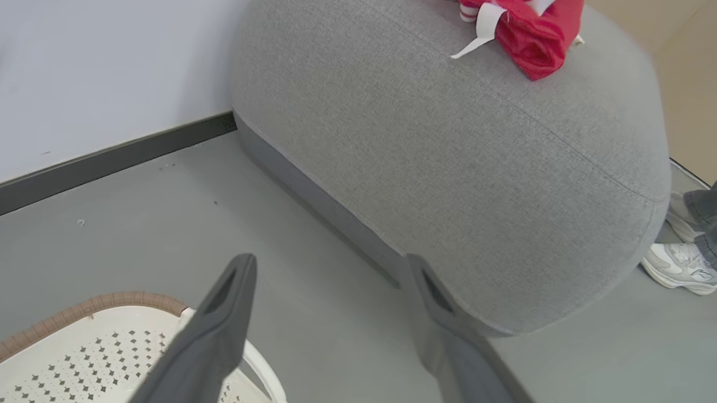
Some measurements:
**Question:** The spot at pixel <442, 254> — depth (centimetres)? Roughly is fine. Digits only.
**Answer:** 45

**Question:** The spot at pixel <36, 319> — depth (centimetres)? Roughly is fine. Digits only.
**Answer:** 35

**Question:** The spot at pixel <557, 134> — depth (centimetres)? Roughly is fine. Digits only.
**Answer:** 35

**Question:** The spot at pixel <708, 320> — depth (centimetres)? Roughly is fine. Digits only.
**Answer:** 91

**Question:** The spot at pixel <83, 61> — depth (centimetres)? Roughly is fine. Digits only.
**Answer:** 38

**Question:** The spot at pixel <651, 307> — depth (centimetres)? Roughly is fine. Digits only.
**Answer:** 85

